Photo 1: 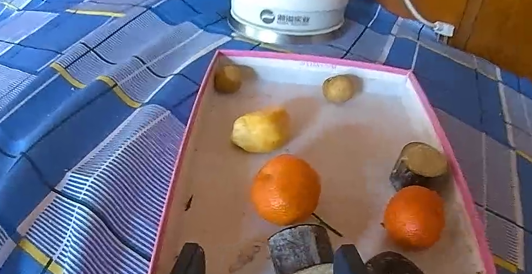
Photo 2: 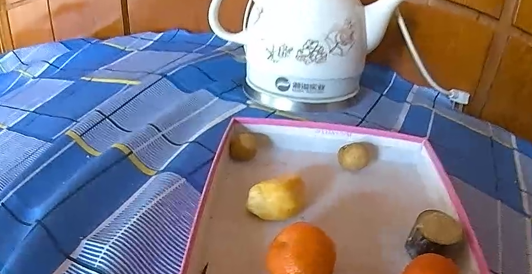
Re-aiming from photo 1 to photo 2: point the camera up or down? up
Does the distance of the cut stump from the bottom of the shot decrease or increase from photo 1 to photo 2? decrease
